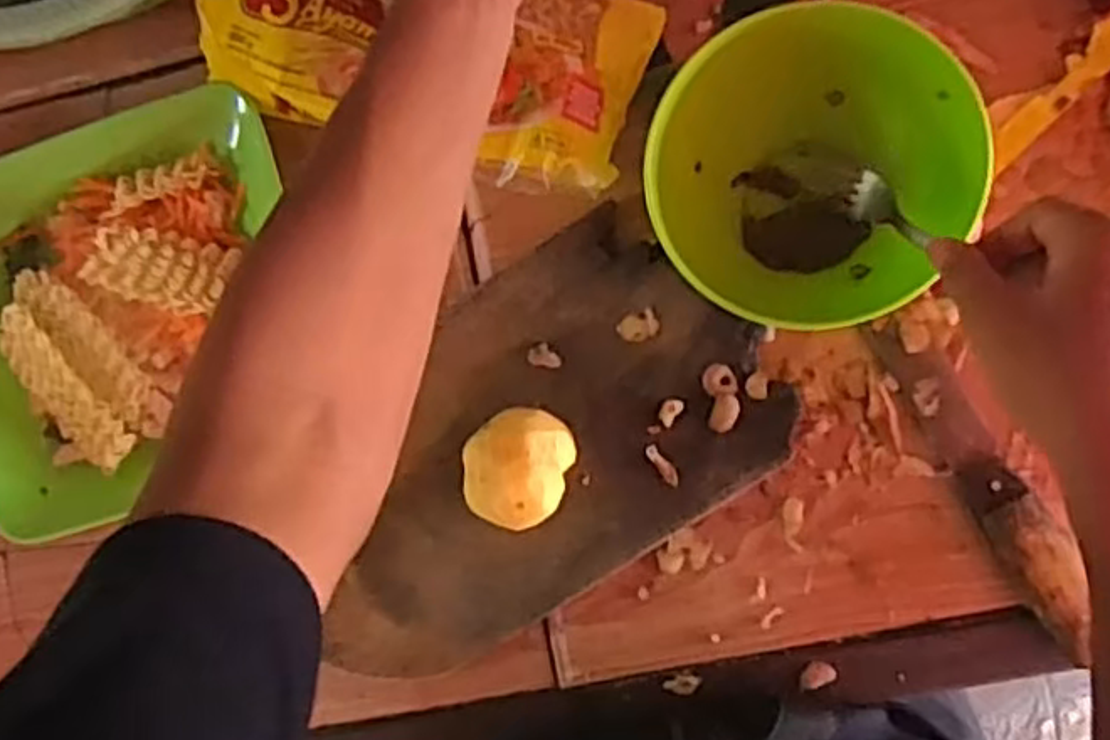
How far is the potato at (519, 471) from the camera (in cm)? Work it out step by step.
Edges: (519, 407), (519, 533)
Physical span ≈ 6.6 cm
Apparent span = 533 - 407 = 126 px
Focal length ≈ 1010 px
Depth = focal length · physical span / apparent span = 1010 · 6.6 / 126 = 52.9 cm
